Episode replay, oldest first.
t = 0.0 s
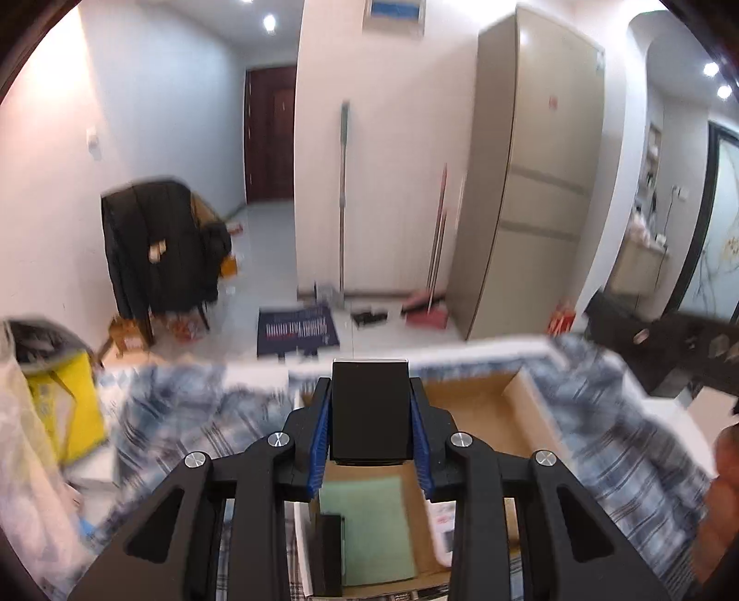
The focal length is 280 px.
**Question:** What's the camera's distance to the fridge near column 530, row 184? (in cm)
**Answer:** approximately 97.8 cm

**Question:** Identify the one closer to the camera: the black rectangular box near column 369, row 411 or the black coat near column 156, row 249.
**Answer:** the black rectangular box

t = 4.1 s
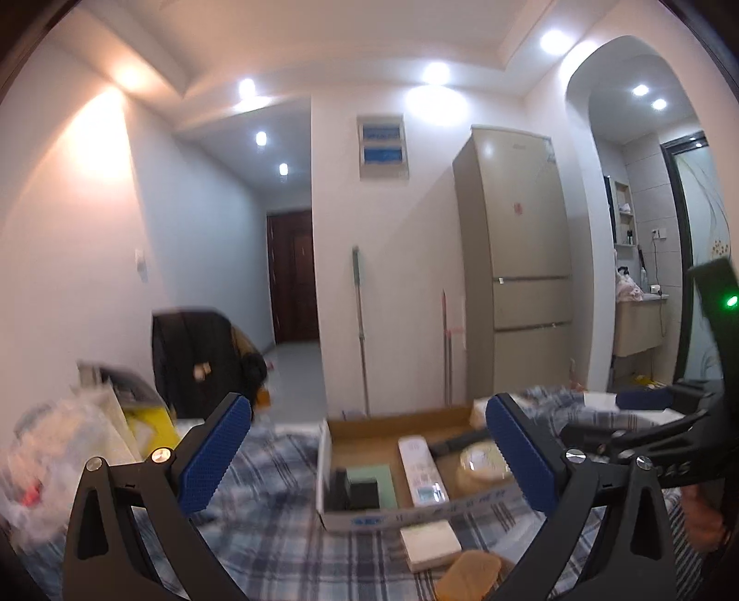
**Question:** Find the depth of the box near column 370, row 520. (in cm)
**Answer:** approximately 23.0 cm

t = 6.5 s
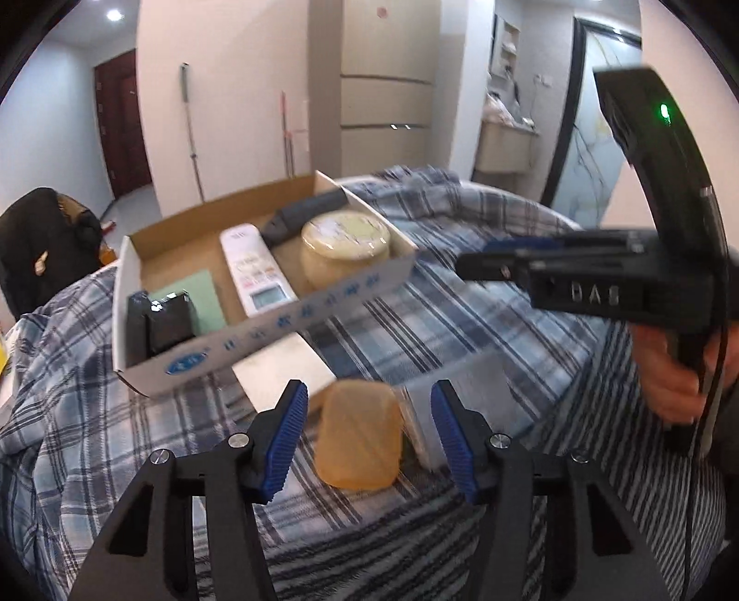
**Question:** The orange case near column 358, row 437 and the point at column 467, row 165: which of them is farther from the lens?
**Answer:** the point at column 467, row 165

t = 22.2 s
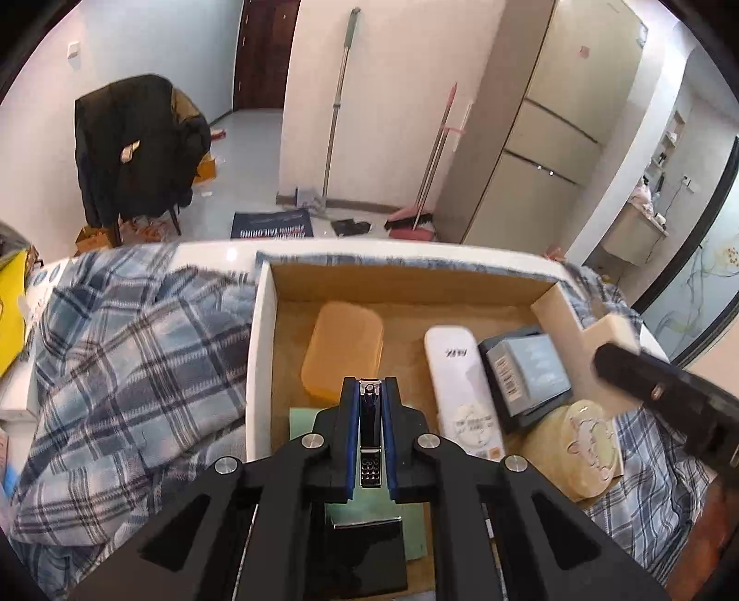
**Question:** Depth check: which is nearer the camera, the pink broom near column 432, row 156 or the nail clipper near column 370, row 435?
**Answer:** the nail clipper

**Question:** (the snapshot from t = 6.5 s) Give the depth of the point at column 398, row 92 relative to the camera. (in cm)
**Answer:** approximately 104.2 cm

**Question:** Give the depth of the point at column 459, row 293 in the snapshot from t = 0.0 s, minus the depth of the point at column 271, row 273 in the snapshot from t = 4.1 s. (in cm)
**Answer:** -279.7 cm

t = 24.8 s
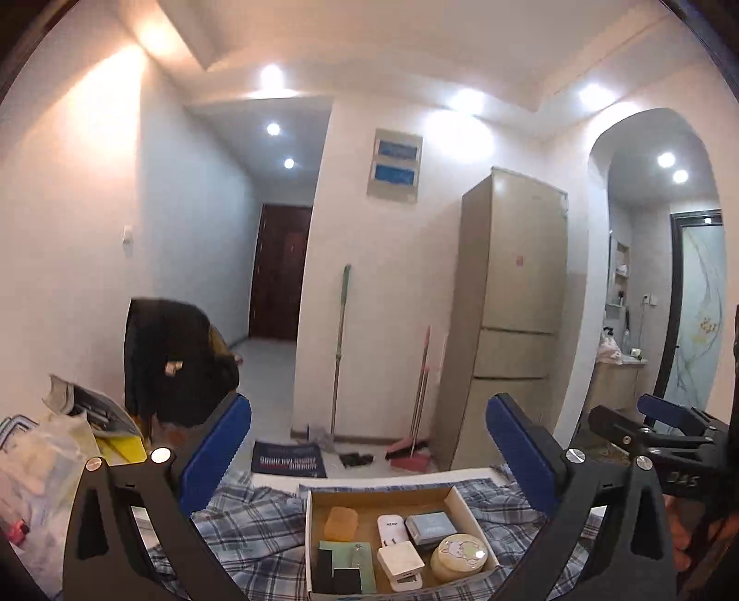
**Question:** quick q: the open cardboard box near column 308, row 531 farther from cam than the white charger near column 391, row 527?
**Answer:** no

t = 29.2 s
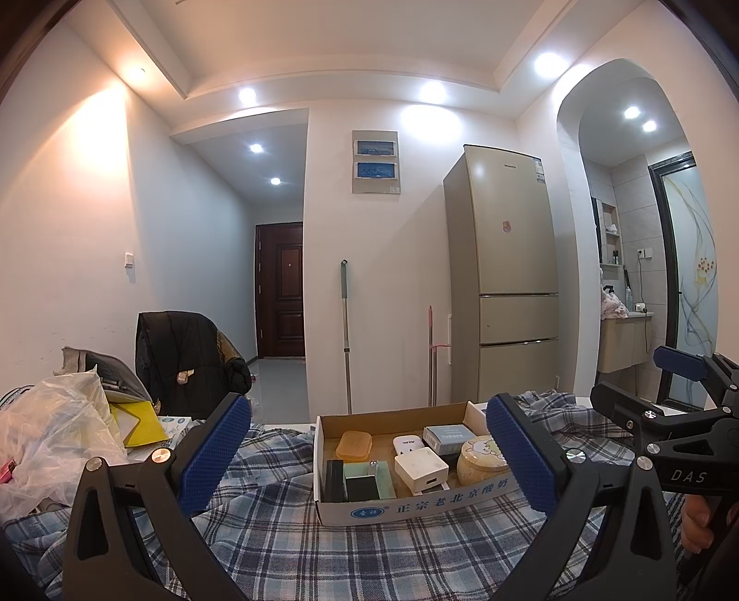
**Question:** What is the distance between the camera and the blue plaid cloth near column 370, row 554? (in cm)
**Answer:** approximately 18.3 cm

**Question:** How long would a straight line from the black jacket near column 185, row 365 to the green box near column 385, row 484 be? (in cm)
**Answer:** approximately 133.4 cm

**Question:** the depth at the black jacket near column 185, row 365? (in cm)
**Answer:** approximately 121.1 cm

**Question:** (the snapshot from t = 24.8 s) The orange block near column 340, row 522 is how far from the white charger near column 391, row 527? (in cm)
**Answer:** approximately 7.6 cm

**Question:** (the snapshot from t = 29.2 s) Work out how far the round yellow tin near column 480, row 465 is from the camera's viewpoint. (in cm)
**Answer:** approximately 25.3 cm

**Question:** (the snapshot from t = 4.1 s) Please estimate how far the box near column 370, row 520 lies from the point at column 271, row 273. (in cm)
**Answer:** approximately 450.6 cm

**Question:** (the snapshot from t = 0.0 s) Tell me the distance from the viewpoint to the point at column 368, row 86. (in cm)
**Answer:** approximately 111.0 cm

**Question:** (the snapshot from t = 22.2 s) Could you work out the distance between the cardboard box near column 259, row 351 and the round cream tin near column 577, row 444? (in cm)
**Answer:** approximately 18.9 cm

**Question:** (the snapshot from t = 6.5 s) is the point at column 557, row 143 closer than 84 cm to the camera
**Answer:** no

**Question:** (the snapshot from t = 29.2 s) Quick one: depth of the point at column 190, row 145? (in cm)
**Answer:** approximately 201.6 cm

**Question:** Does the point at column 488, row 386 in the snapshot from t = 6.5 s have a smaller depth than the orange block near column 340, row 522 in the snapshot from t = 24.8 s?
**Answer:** yes

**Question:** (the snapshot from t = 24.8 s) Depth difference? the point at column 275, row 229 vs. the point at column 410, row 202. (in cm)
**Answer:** approximately 247.5 cm

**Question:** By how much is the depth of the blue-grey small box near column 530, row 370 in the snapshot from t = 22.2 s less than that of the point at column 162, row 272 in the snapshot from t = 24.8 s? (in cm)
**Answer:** 169.8 cm

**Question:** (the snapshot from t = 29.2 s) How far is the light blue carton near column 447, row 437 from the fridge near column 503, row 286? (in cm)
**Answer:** approximately 119.1 cm

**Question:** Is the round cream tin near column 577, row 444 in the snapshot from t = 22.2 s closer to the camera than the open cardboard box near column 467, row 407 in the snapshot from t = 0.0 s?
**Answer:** yes

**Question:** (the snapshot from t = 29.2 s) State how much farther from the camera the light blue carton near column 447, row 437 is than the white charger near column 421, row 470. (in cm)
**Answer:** approximately 6.3 cm

